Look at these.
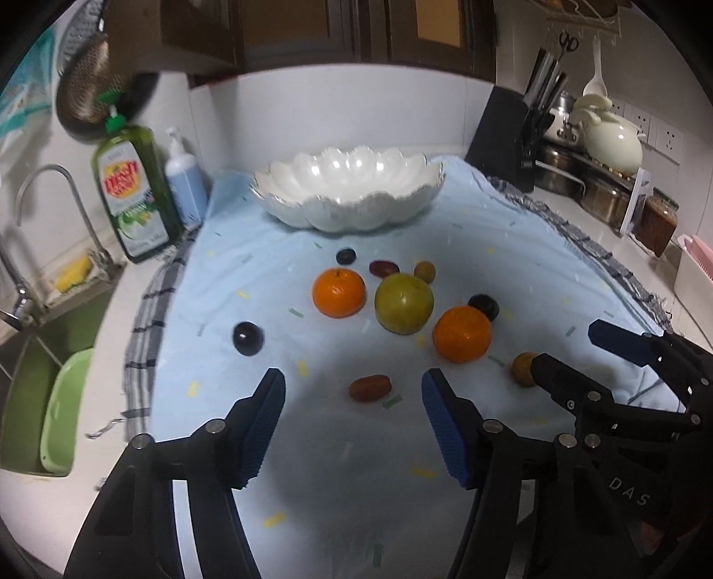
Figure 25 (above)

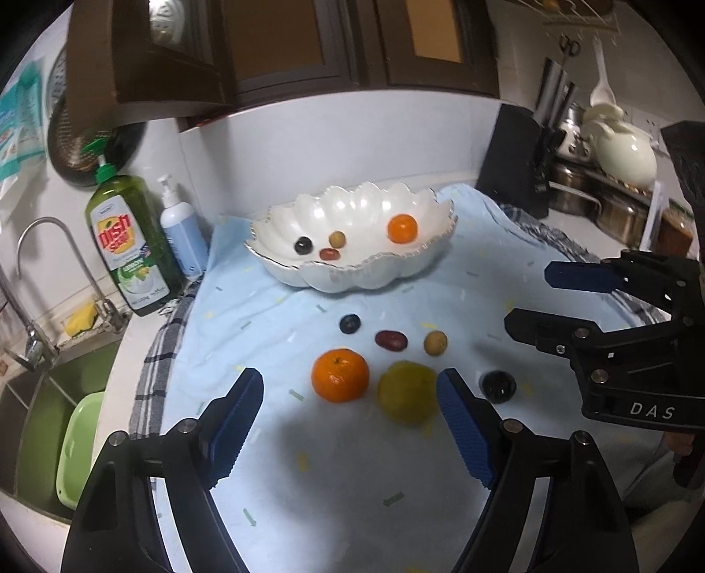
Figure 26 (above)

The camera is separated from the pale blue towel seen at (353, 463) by 167 mm.
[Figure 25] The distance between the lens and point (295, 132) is 430 mm.
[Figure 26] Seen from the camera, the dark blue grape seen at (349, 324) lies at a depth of 267 mm.
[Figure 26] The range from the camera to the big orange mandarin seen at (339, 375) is 196 mm.
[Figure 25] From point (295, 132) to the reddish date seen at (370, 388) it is 467 mm.
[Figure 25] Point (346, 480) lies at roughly 137 mm from the camera.
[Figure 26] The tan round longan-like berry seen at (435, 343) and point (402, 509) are 141 mm apart.
